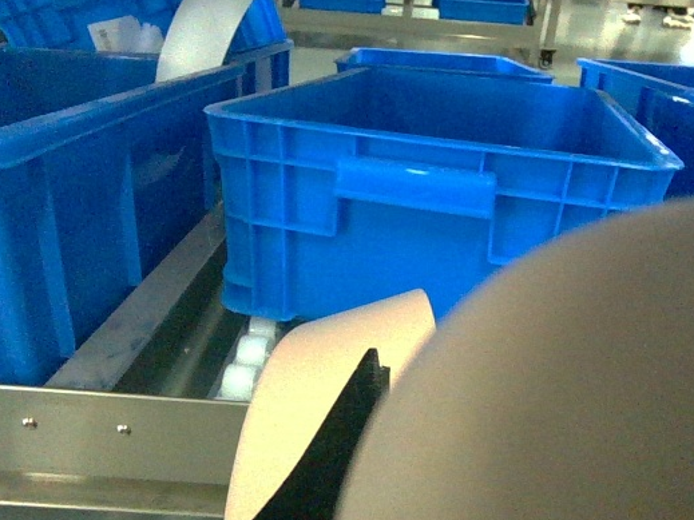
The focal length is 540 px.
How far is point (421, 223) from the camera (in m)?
0.36
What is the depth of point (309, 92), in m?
0.53
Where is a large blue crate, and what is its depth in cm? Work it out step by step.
Position in the image: (377, 182)
Edge pixels: (224, 195), (666, 187)
Span in pixels = √((666 − 224)² + (195 − 187)²) = 442 px
Physical span ≈ 29.9 cm
Depth = focal length × physical span ÷ span in pixels = 540 × 29.9 ÷ 442 = 36.5 cm
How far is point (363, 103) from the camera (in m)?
0.72
